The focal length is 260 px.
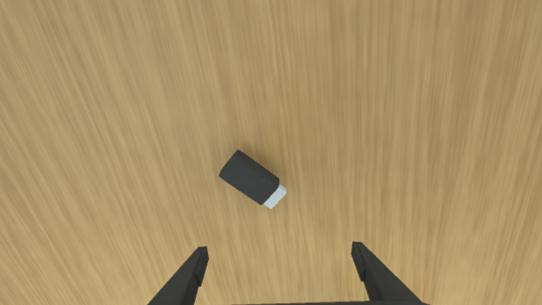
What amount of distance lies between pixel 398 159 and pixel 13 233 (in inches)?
12.49

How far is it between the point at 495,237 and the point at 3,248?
42.2cm

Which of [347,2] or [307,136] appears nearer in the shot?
[347,2]

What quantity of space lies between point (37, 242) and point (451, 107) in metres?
0.34

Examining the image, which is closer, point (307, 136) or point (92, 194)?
point (307, 136)

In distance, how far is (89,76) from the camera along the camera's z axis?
0.563 ft

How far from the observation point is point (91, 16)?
0.16 metres

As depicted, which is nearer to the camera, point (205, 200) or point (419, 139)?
point (419, 139)

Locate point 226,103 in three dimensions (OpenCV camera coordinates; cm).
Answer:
(-3.0, -3.3, 17.8)

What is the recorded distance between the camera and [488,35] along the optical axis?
160 millimetres

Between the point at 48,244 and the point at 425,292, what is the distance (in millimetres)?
341

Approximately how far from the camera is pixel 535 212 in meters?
0.21

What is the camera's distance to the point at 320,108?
0.18 meters

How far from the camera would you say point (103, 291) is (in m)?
0.25

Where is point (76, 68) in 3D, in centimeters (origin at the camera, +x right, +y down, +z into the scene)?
(-12.5, -5.4, 17.0)

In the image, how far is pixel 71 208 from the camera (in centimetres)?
21.2

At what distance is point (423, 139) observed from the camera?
18.6cm
